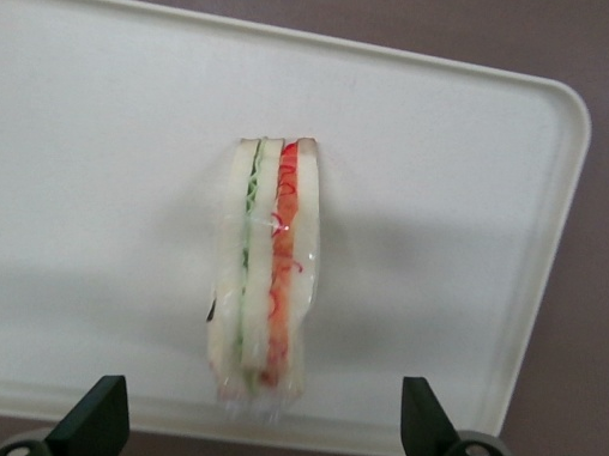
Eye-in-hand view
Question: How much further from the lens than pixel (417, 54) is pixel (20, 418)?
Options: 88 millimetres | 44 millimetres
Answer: 44 millimetres

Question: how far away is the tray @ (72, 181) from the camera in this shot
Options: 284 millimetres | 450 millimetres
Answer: 284 millimetres

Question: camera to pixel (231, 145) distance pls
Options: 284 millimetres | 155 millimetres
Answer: 284 millimetres

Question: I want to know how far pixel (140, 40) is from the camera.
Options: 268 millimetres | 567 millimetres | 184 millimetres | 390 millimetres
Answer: 268 millimetres

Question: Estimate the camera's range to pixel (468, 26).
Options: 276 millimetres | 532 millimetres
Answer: 276 millimetres

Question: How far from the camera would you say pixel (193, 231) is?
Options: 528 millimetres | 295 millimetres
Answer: 295 millimetres

